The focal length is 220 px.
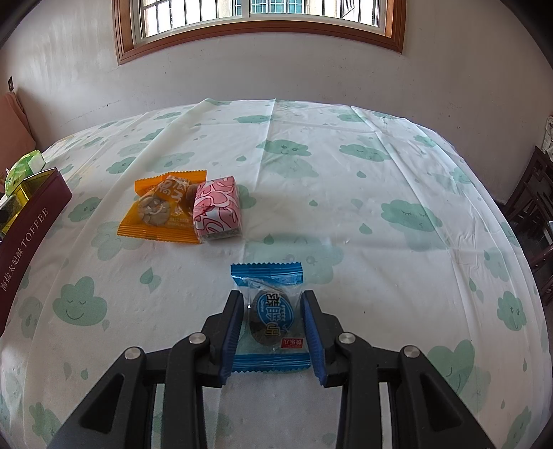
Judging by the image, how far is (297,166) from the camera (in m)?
0.23

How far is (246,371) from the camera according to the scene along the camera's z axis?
9.3 cm

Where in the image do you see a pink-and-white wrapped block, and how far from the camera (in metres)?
(219, 213), 0.145 metres

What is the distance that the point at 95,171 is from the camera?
9.89 inches

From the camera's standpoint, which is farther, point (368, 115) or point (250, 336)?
point (368, 115)

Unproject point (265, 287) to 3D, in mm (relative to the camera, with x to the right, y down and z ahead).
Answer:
(-6, 33, 112)

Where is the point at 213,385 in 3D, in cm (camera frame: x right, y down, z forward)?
(-2.2, 5.6, 6.0)

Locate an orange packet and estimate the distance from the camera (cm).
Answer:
[160,213], 14.9 cm

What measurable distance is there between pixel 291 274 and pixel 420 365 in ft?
0.28

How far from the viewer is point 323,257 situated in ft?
0.49

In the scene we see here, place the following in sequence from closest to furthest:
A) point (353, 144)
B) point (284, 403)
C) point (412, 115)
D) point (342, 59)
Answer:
point (284, 403) → point (353, 144) → point (342, 59) → point (412, 115)

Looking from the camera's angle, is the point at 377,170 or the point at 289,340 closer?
the point at 289,340

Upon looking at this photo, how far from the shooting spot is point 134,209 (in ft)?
0.48

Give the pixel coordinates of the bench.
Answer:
(537, 185)

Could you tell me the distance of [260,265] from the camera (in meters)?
0.13

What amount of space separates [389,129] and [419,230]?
0.27 metres

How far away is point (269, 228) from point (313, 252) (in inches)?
1.55

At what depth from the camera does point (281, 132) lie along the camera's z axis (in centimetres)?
29.8

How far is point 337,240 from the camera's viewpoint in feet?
0.53

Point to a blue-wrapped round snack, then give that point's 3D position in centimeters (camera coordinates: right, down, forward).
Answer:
(270, 313), at (-0.3, 4.4, 10.1)

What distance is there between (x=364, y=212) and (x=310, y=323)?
125 millimetres
